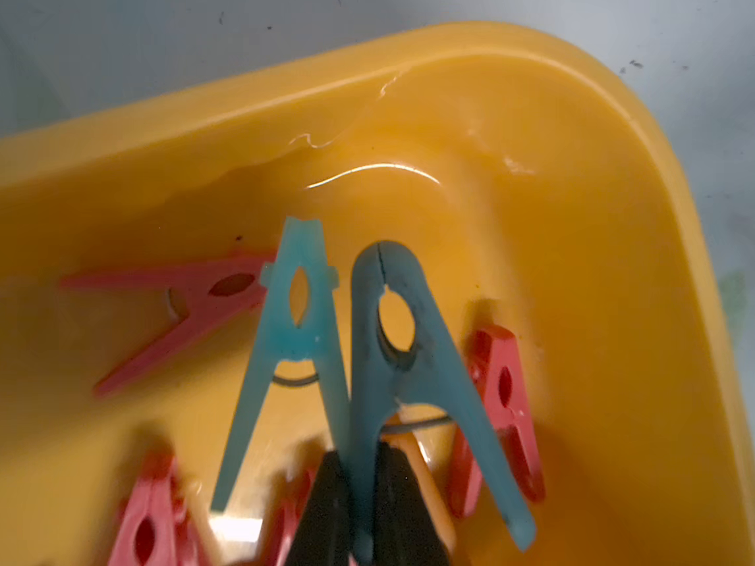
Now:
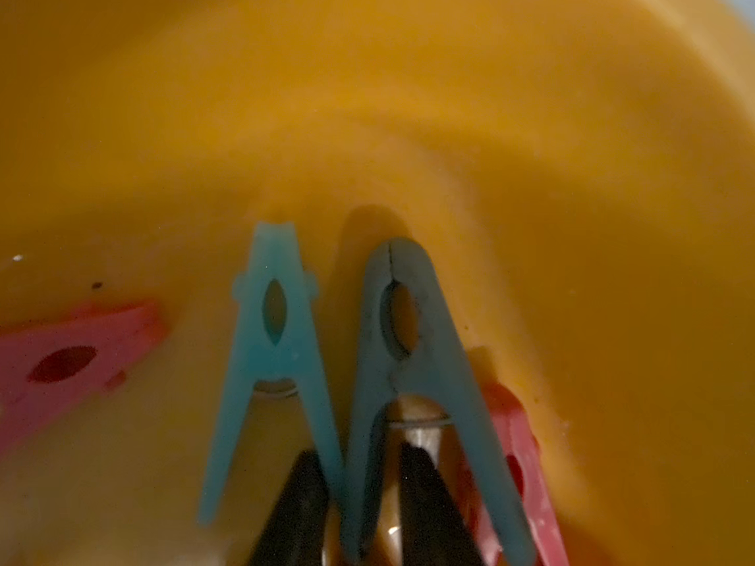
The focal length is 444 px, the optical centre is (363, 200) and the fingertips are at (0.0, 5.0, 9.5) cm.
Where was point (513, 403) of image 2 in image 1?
[508, 334]
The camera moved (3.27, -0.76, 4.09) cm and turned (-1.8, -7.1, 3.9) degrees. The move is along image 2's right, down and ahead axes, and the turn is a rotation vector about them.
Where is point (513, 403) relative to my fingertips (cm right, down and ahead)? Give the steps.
In image 1: (508, 334)
Lens distortion: small
Without the rotation = (508, 334) rotated by (1.8, 7.1, -3.9) degrees = (579, 313)
Disparity in y = 313 - 403 = -90 px
Pixels from centre = 313 - 200 = 113 px
Depth = (focal length * move down - pixels from centre * move ahead) / disparity = (444 * (-0.76) - 113 * 4.09) / (-90) = (-337.44 - 462.17) / (-90) = -799.61 / (-90) = 8.9 cm
Right of the camera ≈ 3.0 cm
Down from the camera ≈ 3.8 cm
From the fingertips = (right, down, depth) - fingertips = (3.0, 3.8, 8.9) - (0.0, 5.0, 9.5) = (3.0, -1.2, -0.6) cm
Would the fingertips close on that exact spot? maybe
